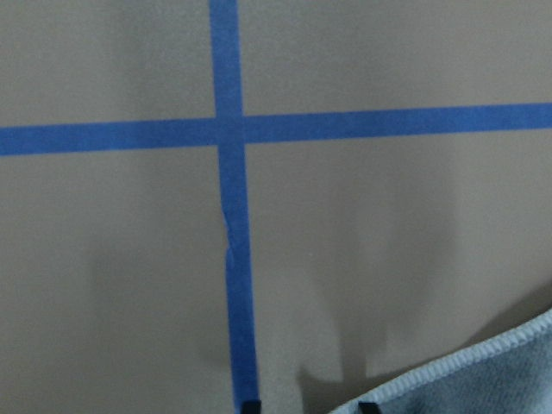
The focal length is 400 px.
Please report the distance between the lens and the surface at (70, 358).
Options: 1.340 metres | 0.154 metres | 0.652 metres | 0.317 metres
0.154 metres

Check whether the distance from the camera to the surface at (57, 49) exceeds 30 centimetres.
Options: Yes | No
No

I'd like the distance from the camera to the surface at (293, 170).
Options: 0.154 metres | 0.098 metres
0.154 metres

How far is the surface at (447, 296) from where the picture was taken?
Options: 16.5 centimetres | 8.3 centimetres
16.5 centimetres

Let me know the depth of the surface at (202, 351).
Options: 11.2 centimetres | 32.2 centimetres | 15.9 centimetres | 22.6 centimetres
15.9 centimetres

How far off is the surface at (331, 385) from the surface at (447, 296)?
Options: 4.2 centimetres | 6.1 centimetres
6.1 centimetres

